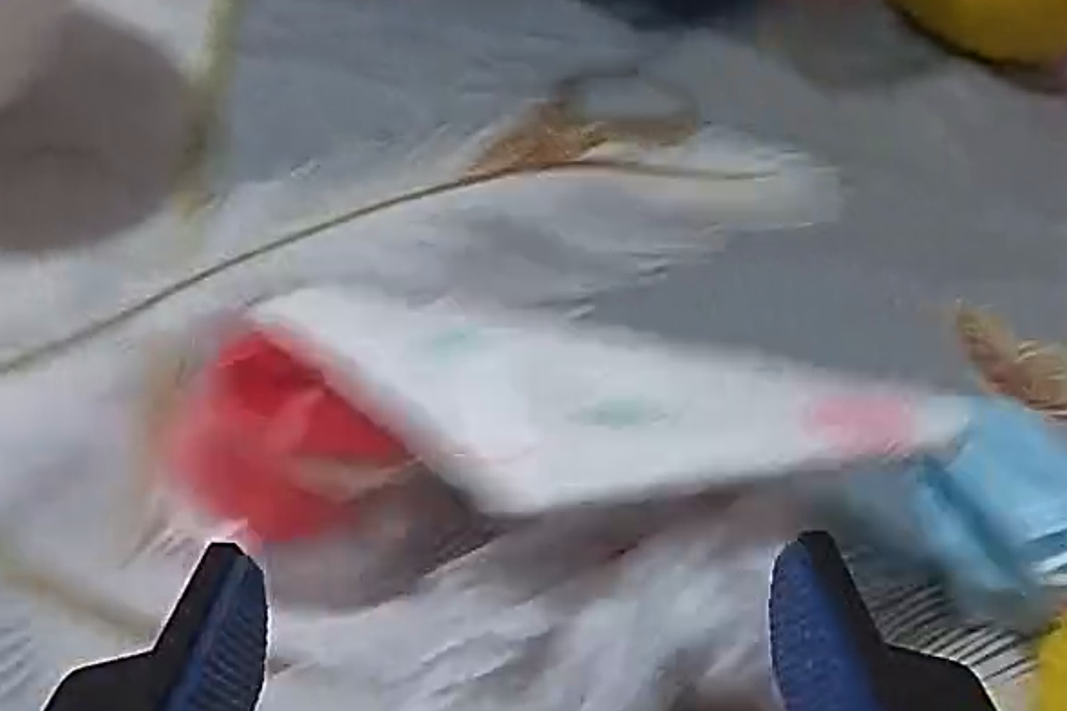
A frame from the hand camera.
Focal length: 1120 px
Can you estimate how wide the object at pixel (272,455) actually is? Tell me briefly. About 37 millimeters, judging by the image.
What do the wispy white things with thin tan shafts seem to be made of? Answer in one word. Feathers
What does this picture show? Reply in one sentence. A blurry close-up shows two dark gripper fingers in front of a pale, pointed item, with red and light blue items and feathers around it on a grey surface.
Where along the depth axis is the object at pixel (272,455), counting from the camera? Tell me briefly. Close to 173 millimeters.
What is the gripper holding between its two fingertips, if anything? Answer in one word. Nothing
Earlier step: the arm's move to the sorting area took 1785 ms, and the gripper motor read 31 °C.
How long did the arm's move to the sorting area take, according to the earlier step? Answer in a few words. 1785 ms
